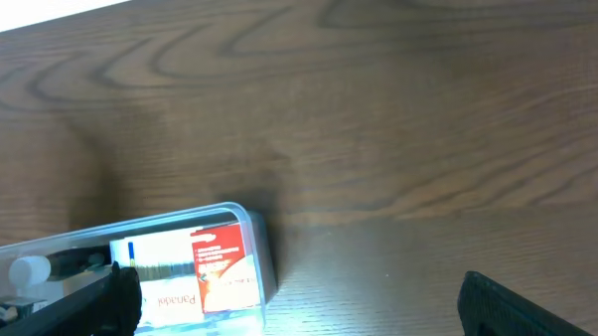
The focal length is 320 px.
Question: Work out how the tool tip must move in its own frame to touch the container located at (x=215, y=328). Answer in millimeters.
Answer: The fingertips will meet the container located at (x=215, y=328) after a gripper-frame move of 93 mm to the left, 224 mm down and 178 mm forward.

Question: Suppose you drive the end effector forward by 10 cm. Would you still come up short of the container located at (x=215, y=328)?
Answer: Yes.

